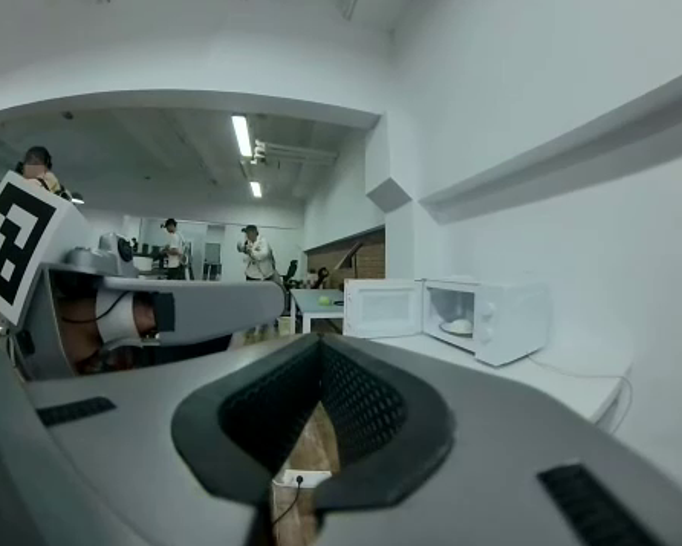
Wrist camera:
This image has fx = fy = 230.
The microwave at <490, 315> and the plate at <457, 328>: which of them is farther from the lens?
The plate.
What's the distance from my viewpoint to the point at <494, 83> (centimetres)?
68.8 centimetres.
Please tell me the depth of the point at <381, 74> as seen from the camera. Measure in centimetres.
138.9 centimetres.
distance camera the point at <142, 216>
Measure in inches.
181.3 inches.
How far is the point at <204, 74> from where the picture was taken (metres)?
1.023 metres.
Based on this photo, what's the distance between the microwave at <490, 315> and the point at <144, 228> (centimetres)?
692.0 centimetres.
